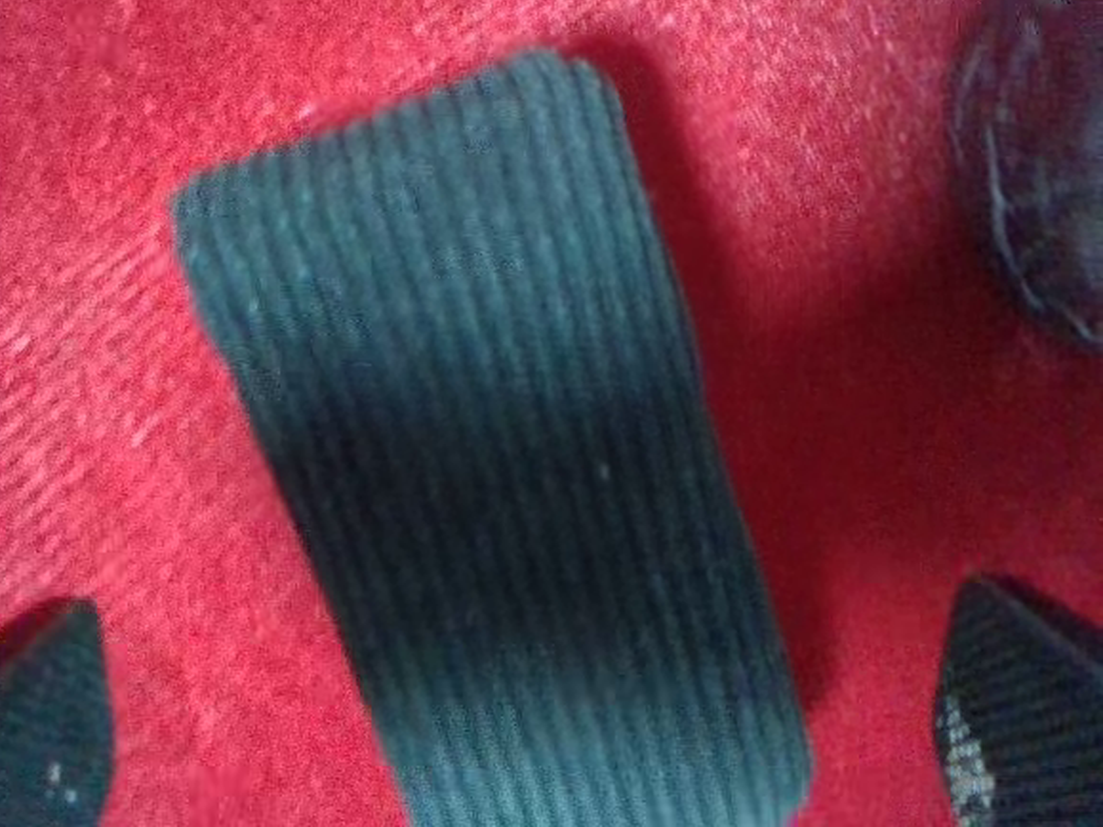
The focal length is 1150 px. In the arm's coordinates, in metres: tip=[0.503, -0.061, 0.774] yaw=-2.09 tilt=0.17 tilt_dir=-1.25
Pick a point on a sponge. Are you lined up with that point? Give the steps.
Sponge: pixel (494, 448)
Going straight down, the gripper lands at: (513, 581)
Gap right in the image ≈ -0.002 m
Gap up in the image ≈ 0.017 m
Image right, in the arm's axes = (cos(yaw), sin(yaw)) = (cos(-2.09), sin(-2.09)) = (-0.496, -0.868)
Image up, in the arm's axes = (-sin(yaw), cos(yaw)) = (0.868, -0.496)
Move = gap right × image right + gap up × image up = -0.002 × (-0.496, -0.868) + 0.017 × (0.868, -0.496) = (0.016, -0.007) m
Target = tip + move = (0.503, -0.061) + (0.016, -0.007) = (0.519, -0.068) m
Distance to move = √(0.016² + (-0.007)²) = 0.017 m
Lined up (within 0.02 m)? 0.017 < 0.02, so yes
